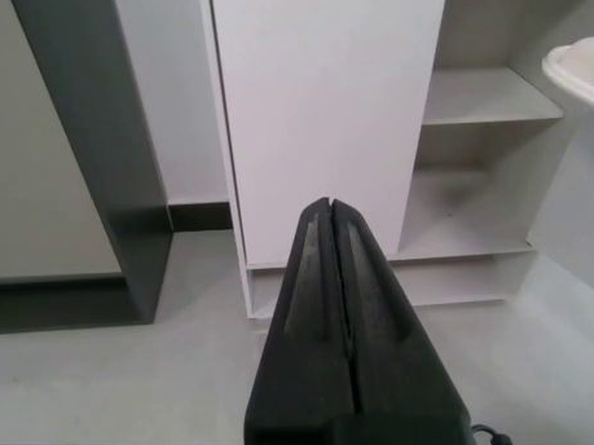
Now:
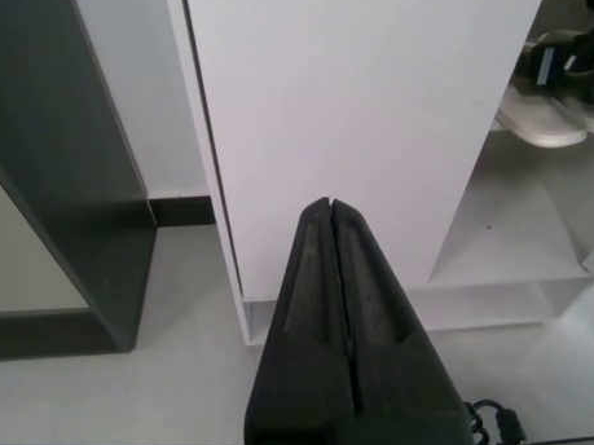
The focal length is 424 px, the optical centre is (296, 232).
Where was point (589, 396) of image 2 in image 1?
[545, 356]
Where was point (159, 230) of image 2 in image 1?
[175, 235]
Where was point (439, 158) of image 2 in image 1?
[391, 135]
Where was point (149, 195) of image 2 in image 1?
[169, 202]
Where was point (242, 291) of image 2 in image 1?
[247, 260]
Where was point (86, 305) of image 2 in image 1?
[119, 273]
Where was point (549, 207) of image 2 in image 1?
[498, 199]
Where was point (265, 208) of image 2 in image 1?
[265, 179]
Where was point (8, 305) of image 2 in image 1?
[57, 271]
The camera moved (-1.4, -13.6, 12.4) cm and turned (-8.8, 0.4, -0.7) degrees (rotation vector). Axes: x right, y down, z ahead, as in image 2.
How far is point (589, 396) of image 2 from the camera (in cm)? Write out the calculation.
In image 1: (545, 356)
Lens distortion: small
With the camera's turn undone = (545, 356) rotated by (8.8, -0.4, 0.7) degrees = (532, 290)
Parallax in y = 290 - 396 = -106 px
Pixels from centre = 290 - 232 = 58 px
Depth = (focal length × move down - pixels from centre × move ahead) / parallax = (424 × (-13.6) - 58 × 12.4) / (-106) = (-5766.4 - 719.2) / (-106) = -6485.6 / (-106) = 61.2 cm
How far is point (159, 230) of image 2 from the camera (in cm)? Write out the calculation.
In image 1: (175, 235)
Lens distortion: small
With the camera's turn undone = (175, 235) rotated by (8.8, -0.4, 0.7) degrees = (171, 168)
Parallax in y = 168 - 230 = -62 px
Pixels from centre = 168 - 232 = -64 px
Depth = (focal length × move down - pixels from centre × move ahead) / parallax = (424 × (-13.6) - (-64) × 12.4) / (-62) = (-5766.4 - (-793.6)) / (-62) = -4972.8 / (-62) = 80.2 cm
